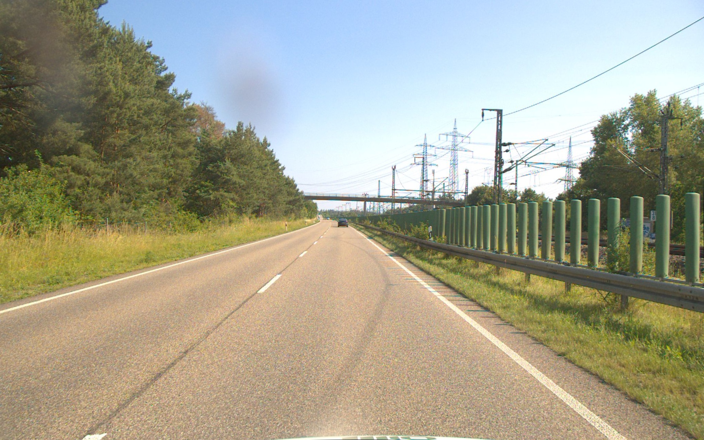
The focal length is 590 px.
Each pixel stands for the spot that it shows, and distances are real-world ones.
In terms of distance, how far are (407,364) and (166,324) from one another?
3985 millimetres

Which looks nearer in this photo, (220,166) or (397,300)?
(397,300)

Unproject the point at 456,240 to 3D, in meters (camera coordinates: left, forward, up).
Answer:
(-3.38, 20.27, -0.79)

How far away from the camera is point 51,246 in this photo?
16859 millimetres

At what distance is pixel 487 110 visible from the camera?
4861cm

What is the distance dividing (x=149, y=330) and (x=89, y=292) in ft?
16.1

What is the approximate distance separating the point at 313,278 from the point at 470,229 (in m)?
6.01

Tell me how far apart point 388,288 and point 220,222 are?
37.2 meters

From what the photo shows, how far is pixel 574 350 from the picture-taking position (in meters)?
6.97

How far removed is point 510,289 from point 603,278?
2670 mm

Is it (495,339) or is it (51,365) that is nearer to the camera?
(51,365)

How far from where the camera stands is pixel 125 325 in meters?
8.46

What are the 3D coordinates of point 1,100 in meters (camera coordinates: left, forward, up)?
(17.35, 28.83, 5.38)

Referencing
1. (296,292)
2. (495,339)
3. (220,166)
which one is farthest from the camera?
(220,166)

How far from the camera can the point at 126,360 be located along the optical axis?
248 inches

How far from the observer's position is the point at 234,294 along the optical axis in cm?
1180

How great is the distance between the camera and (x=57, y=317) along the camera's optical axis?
9.13m

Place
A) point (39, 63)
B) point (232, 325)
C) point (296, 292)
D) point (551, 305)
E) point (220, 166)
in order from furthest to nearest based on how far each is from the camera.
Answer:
point (220, 166), point (39, 63), point (296, 292), point (551, 305), point (232, 325)

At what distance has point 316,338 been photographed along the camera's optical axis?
7667 millimetres

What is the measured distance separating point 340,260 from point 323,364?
1591cm

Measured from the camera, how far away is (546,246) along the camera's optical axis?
12883 mm

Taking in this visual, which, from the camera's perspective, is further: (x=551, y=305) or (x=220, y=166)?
(x=220, y=166)

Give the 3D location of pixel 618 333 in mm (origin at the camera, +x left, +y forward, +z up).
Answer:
(-3487, 7909, -1485)
